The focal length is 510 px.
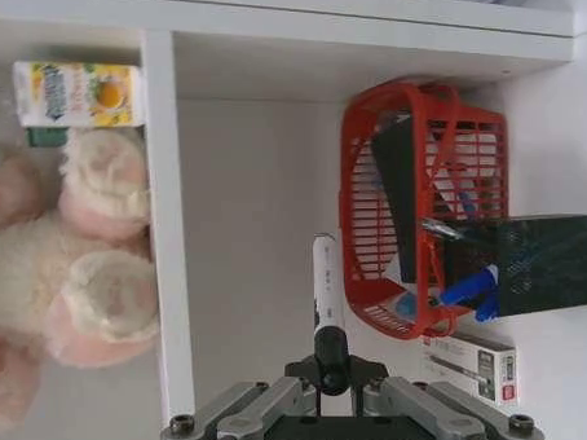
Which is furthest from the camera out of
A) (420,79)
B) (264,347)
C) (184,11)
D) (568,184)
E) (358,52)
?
(264,347)

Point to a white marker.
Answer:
(327, 282)

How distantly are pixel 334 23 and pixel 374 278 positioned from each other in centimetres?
34.1

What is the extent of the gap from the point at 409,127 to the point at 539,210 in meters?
0.150

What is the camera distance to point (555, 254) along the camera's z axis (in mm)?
372

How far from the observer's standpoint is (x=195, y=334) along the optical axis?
0.559 metres

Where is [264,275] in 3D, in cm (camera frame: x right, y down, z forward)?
(-3.4, 6.4, 58.0)

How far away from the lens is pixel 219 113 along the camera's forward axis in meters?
0.555

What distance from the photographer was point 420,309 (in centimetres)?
44.8

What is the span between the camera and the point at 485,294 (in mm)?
374

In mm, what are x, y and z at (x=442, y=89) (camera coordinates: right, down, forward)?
(139, -120, 475)

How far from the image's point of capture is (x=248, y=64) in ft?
1.338

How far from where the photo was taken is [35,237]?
392 mm

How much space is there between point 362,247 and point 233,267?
0.523 ft

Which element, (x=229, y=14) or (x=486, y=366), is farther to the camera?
(x=486, y=366)

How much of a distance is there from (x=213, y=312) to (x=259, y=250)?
0.283 ft

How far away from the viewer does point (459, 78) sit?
0.478m

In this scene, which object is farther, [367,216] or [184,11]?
[367,216]
